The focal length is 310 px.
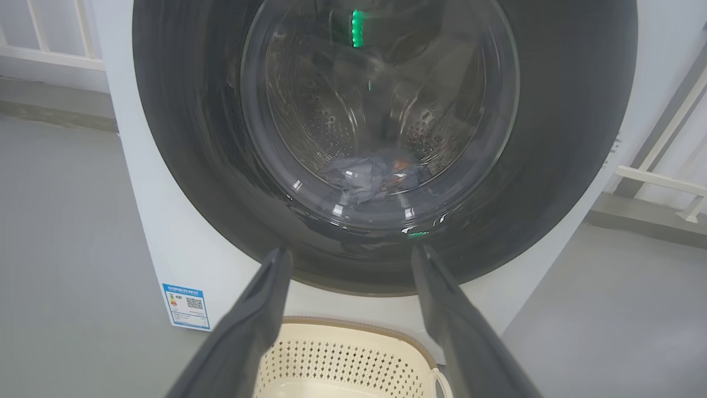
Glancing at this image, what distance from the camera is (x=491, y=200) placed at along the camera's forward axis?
357mm

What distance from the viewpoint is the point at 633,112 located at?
0.316m

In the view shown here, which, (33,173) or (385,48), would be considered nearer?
(385,48)

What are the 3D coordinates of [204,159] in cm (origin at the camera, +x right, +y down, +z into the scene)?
(-16.8, -4.5, 34.7)

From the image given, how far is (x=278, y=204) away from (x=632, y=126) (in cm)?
41.5

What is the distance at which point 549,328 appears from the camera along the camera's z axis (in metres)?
0.682

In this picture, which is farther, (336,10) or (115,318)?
(115,318)

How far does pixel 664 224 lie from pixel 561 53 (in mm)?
958

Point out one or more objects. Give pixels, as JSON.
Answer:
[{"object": "clothes", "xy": [370, 175]}]

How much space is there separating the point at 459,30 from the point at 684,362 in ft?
3.037

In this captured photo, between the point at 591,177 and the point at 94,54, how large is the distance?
4.399 ft

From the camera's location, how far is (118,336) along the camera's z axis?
52.0 centimetres

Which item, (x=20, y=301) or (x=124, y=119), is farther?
(x=20, y=301)

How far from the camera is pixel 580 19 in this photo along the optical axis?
0.244 m

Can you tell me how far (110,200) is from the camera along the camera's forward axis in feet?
2.620

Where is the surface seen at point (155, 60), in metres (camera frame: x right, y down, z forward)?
(-0.186, -0.130, 0.283)

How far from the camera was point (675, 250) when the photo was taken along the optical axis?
861 mm

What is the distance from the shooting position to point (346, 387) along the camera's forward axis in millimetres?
522
